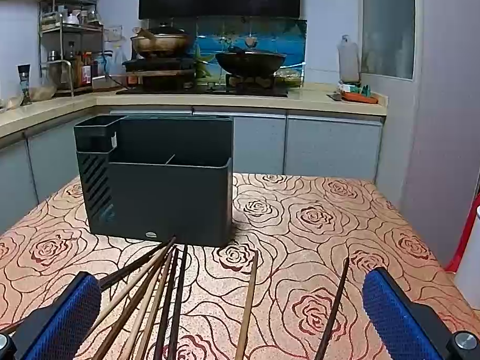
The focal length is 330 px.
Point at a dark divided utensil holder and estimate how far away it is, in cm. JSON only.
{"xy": [154, 177], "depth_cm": 40.3}
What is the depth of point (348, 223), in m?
0.493
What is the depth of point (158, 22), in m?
1.631
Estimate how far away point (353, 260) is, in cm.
39.9
